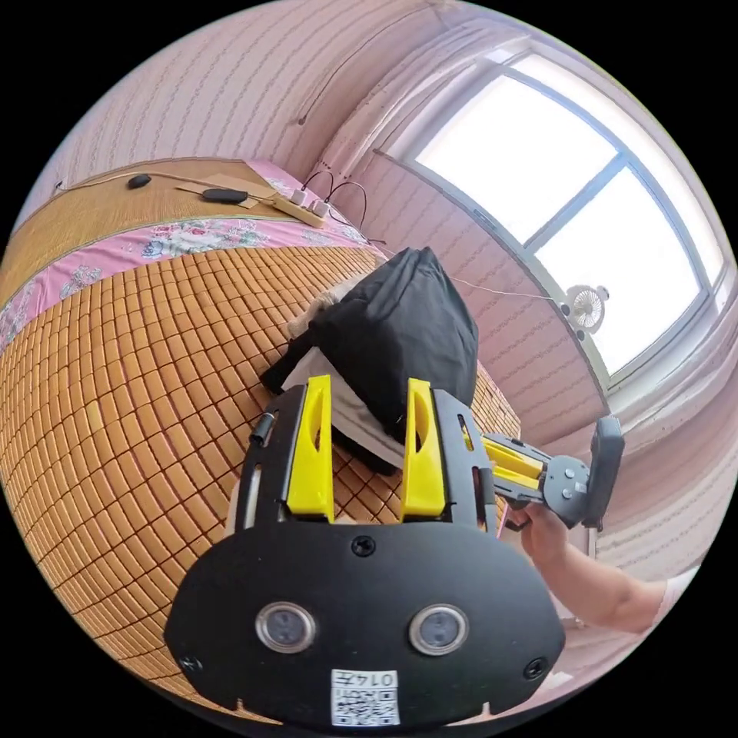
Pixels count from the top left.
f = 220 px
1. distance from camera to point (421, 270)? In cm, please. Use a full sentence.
The z-distance from the camera to point (421, 270) is 32.9 centimetres.
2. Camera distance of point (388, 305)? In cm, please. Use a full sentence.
The distance between the lens and point (388, 305) is 23.6 centimetres.
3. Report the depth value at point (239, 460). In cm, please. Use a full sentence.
Looking through the camera, point (239, 460) is about 20.3 centimetres away.
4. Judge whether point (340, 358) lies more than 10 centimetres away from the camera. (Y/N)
Y.
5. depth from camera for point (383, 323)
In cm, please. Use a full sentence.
In this image, the depth of point (383, 323) is roughly 22.3 centimetres.
